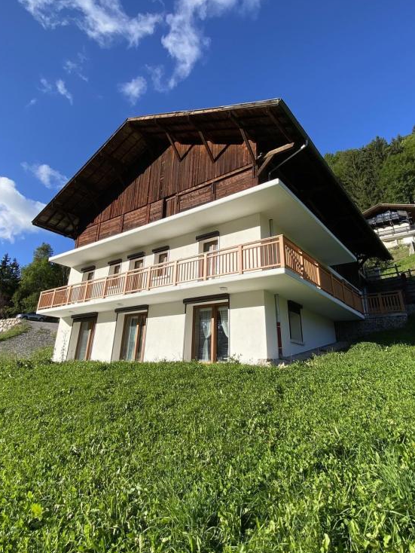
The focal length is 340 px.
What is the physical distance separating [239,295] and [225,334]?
1.50 meters

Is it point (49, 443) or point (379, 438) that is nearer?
point (379, 438)

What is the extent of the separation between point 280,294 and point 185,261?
3.72 metres

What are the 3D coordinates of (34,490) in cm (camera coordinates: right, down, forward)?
(-204, 248, 422)

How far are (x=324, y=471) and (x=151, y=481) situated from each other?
1.92 meters

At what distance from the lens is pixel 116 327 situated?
16.6 meters

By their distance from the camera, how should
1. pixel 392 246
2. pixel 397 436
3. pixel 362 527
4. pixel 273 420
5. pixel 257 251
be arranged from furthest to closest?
1. pixel 392 246
2. pixel 257 251
3. pixel 273 420
4. pixel 397 436
5. pixel 362 527

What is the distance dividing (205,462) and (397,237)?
48.0 metres

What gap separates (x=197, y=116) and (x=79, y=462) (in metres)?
12.7

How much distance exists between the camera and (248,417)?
5.82 meters

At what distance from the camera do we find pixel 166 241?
1600 centimetres

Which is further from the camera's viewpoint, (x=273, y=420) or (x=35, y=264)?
(x=35, y=264)

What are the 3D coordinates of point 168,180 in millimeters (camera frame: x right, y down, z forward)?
(-1930, -4766, 16213)

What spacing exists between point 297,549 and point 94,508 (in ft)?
6.79

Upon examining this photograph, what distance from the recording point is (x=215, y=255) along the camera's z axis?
1232 cm

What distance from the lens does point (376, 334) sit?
1642 centimetres

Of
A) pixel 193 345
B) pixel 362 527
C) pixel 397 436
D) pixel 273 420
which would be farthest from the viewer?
pixel 193 345

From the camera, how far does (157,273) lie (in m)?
15.3

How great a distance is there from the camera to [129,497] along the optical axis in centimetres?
393

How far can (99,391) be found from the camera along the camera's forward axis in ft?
27.5

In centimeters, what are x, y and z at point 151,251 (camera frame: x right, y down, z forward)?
(-275, -132, 1656)

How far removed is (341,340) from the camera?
18.0m
